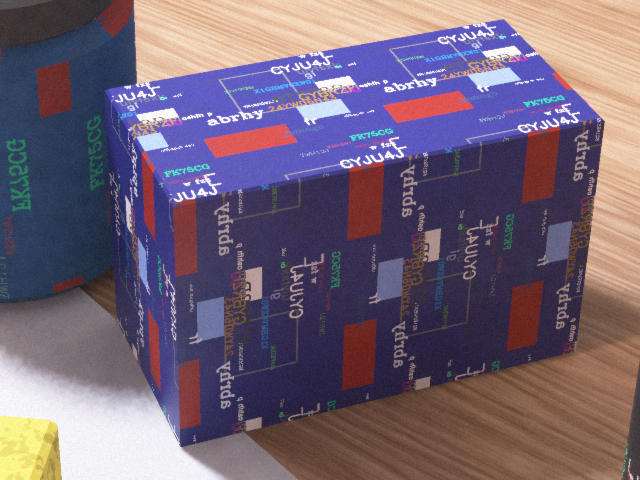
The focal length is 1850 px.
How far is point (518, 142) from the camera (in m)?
0.497
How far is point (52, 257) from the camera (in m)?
0.552
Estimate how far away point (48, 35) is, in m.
0.515
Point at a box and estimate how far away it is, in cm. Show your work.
Pixel: (348, 224)
Edges: (114, 273), (595, 188)
Size in the image = sqrt((595 - 114)^2 + (273 - 188)^2) = 488 px
True size ≈ 14.2 cm
Distance = focal length * true size / size in the image = 1850 * 14.2 / 488 = 53.8 cm
